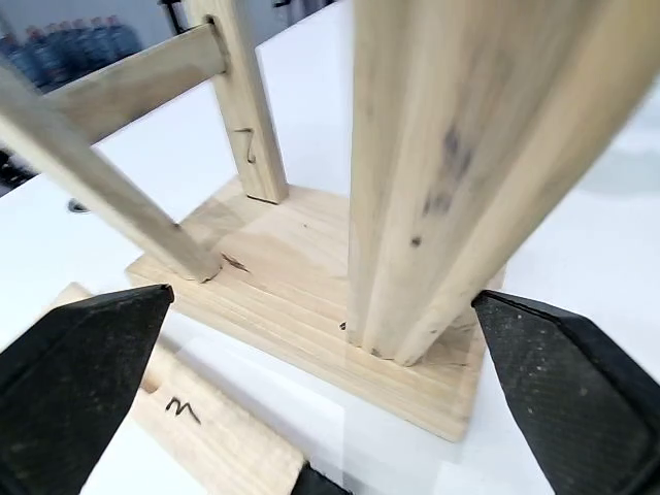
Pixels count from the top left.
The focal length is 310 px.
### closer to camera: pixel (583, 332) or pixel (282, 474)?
Pixel (583, 332).

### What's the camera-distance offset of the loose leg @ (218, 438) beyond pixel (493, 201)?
8 cm.

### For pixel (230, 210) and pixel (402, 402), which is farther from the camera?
Pixel (230, 210).

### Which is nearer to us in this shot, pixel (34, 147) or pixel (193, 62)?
Pixel (34, 147).

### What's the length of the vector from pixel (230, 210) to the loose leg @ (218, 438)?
17 cm.

